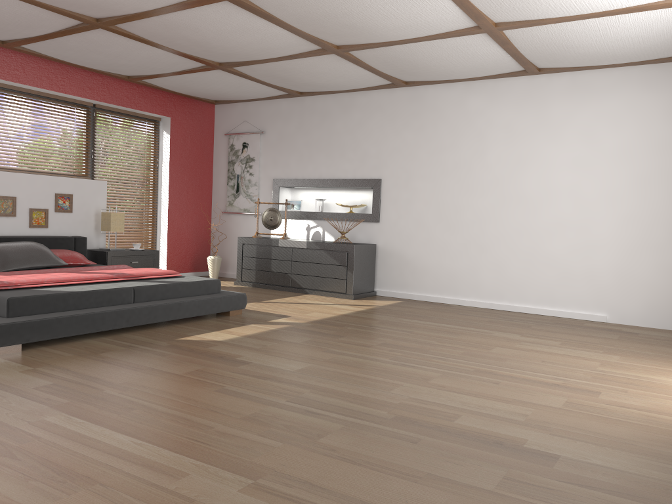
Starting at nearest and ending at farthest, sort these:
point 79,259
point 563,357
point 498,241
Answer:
1. point 563,357
2. point 79,259
3. point 498,241

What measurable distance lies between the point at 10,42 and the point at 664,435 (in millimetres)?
5908

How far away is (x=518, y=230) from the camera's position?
236 inches

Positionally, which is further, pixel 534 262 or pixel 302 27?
pixel 534 262

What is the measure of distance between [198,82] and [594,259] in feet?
15.0

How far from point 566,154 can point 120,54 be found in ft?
14.4

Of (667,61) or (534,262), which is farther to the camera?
(534,262)

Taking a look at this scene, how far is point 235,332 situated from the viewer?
14.2 feet

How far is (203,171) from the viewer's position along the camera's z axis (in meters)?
8.08

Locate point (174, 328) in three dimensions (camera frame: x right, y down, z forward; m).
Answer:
(-1.21, 0.57, 4.37)

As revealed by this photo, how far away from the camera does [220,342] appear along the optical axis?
3.97 metres

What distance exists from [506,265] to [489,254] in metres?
0.22

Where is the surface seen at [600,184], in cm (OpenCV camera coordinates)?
(253, -64, 557)

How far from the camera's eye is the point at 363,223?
274 inches

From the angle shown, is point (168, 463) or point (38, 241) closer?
point (168, 463)

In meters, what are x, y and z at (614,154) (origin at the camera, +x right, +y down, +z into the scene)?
(2.63, -0.92, 5.50)

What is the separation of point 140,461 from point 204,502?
39cm

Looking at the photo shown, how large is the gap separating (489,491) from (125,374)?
2006mm

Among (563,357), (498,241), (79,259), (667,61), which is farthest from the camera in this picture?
(498,241)

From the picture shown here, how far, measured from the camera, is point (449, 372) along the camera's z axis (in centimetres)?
342

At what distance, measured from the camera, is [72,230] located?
635cm

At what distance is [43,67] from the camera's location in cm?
606

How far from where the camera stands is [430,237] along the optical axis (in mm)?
6511
